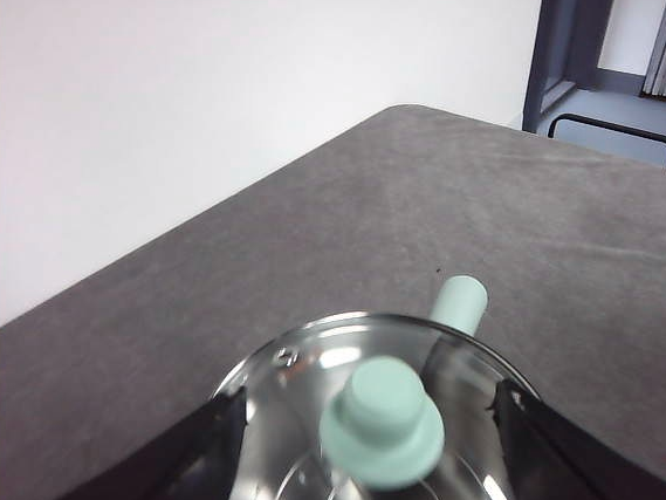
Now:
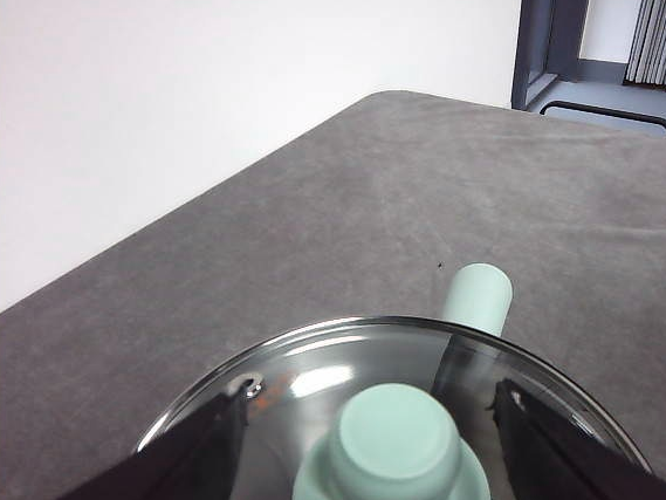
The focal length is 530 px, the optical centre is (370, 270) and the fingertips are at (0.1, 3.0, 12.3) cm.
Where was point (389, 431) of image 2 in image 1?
[382, 386]
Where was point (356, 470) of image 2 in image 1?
[360, 406]
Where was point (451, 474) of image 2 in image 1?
[416, 414]
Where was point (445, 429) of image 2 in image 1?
[415, 386]
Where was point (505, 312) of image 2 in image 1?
[479, 316]
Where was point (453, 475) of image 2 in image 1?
[418, 416]
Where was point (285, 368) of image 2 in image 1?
[313, 347]
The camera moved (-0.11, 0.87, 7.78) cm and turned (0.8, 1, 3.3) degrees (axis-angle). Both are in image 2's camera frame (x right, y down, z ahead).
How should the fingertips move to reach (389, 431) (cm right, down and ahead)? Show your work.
In image 1: (382, 386)
Lens distortion: small
With the camera's turn undone = (382, 386) rotated by (-0.8, -1, -3.3) degrees = (380, 393)
Shift in y = 393 - 431 = -38 px
Pixels from centre = 393 - 270 = 123 px
Depth = (focal length * move down - pixels from centre * move ahead) / shift = (530 * 0.87 - 123 * 7.78) / (-38) = (461.1 - 956.94) / (-38) = -495.84 / (-38) = 13.0 cm
Right of the camera = (x - centre x) * depth / focal length = (389 - 370) * 13.0 / 530 = 0.5 cm
Down from the camera = (y - centre y) * depth / focal length = (431 - 270) * 13.0 / 530 = 3.9 cm
From the fingertips = (right, down, depth) - fingertips = (0.5, 3.9, 13.0) - (0.1, 3.0, 12.3) = (0.4, 0.9, 0.7) cm
Between the fingers? maybe
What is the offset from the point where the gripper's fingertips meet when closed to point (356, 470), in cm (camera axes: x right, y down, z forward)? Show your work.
In image 1: (360, 406)
Lens distortion: small
With the camera's turn undone = (360, 406) rotated by (-0.8, -1, -3.3) degrees = (359, 415)
Shift in y = 415 - 470 = -55 px
Pixels from centre = 415 - 270 = 145 px
Depth = (focal length * move down - pixels from centre * move ahead) / shift = (530 * 0.87 - 145 * 7.78) / (-55) = (461.1 - 1128.1) / (-55) = -667 / (-55) = 12.1 cm
Right of the camera = (x - centre x) * depth / focal length = (356 - 370) * 12.1 / 530 = -0.3 cm
Down from the camera = (y - centre y) * depth / focal length = (470 - 270) * 12.1 / 530 = 4.6 cm
From the fingertips = (right, down, depth) - fingertips = (-0.3, 4.6, 12.1) - (0.1, 3.0, 12.3) = (-0.4, 1.6, -0.2) cm
Between the fingers? maybe
